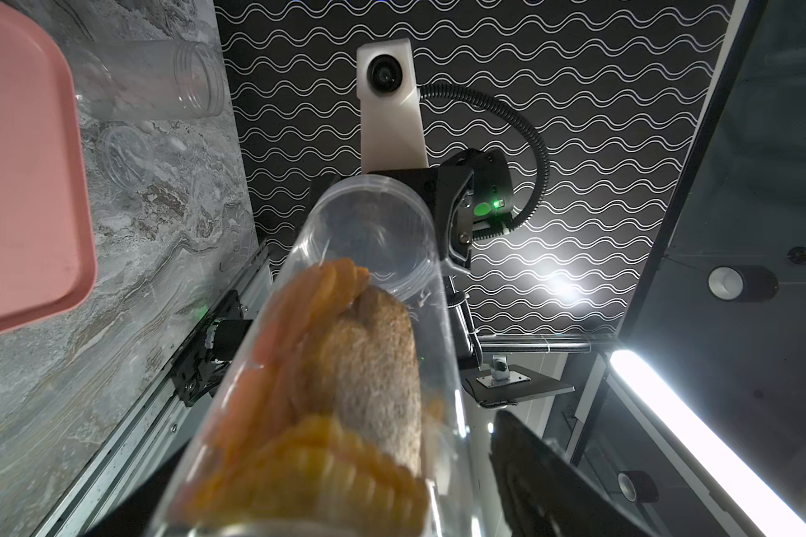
Right now, the pink tray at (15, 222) is 31 cm from the gripper tips.
